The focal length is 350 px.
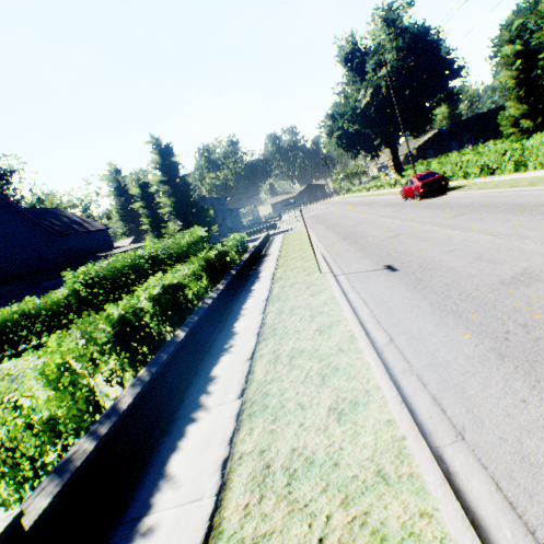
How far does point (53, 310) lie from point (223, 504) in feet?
55.1

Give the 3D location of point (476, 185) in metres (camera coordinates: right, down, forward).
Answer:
(11.96, -5.08, 19.95)

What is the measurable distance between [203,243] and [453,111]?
80742 millimetres

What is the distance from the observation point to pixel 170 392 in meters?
6.11

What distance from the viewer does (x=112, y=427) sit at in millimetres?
4438

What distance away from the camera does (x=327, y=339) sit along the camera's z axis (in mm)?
6346

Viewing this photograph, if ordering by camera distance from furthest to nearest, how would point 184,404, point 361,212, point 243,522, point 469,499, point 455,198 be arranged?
point 361,212 → point 455,198 → point 184,404 → point 243,522 → point 469,499

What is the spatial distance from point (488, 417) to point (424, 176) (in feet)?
72.2

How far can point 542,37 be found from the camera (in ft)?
105

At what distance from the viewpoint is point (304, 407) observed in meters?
4.58

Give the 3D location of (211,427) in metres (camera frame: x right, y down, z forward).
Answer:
(-0.81, 2.11, 4.91)

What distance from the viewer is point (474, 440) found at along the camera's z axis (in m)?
3.33

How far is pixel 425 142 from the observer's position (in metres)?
67.0

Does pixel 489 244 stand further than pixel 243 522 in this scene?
Yes

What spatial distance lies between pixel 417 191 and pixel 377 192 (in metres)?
28.2

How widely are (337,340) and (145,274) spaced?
12842mm

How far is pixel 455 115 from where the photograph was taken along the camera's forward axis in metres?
75.1

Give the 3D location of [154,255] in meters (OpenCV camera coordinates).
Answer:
(-5.54, -0.82, 16.73)

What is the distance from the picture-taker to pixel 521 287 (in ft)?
19.5

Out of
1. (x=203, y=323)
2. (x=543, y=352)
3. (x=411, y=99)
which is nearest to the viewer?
(x=543, y=352)

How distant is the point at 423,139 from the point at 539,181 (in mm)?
62741

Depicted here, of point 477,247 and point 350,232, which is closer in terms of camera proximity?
point 477,247

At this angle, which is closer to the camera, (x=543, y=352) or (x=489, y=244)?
(x=543, y=352)
